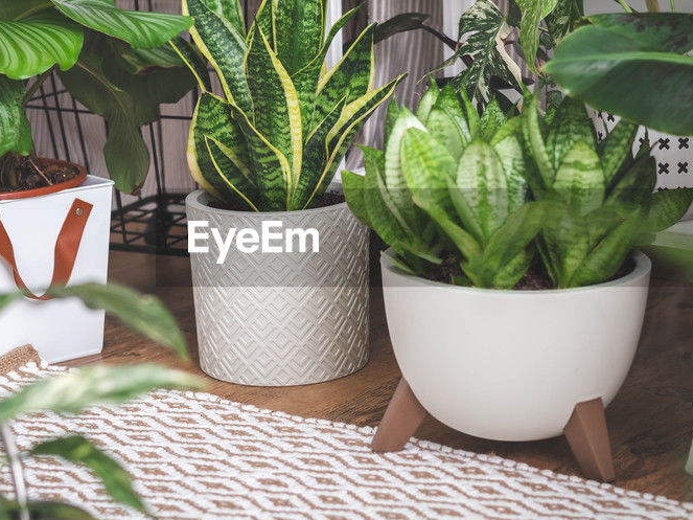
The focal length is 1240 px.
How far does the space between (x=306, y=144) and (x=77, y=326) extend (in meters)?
0.44

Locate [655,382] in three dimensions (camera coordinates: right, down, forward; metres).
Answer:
(0.41, 0.16, 1.65)

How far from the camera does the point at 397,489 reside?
136 centimetres

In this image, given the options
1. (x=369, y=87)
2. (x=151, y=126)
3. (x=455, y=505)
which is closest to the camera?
(x=455, y=505)

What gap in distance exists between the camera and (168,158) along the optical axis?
255 centimetres

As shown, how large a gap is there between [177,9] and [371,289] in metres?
0.74

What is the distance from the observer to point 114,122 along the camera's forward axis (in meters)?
1.83

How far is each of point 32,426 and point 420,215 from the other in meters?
0.56

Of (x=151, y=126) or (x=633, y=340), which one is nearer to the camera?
(x=633, y=340)

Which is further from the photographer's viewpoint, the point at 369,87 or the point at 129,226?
the point at 129,226

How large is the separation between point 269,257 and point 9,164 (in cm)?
42

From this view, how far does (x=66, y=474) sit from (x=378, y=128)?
1.05 meters

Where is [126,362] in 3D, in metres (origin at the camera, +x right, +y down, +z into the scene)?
(-0.31, 0.15, 1.77)

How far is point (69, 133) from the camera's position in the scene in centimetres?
264

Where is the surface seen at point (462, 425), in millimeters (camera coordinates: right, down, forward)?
(129, 184, 1386)

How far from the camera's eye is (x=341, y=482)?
138 centimetres

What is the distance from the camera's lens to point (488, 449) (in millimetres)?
1459

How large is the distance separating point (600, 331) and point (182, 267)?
1.09 meters

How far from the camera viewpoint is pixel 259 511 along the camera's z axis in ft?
4.31

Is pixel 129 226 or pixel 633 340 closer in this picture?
pixel 633 340

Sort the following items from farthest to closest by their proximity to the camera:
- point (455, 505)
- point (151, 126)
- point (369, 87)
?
point (151, 126)
point (369, 87)
point (455, 505)

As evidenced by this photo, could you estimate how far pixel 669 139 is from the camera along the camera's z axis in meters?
1.66

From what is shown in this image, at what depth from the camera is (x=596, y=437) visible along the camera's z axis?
135 centimetres
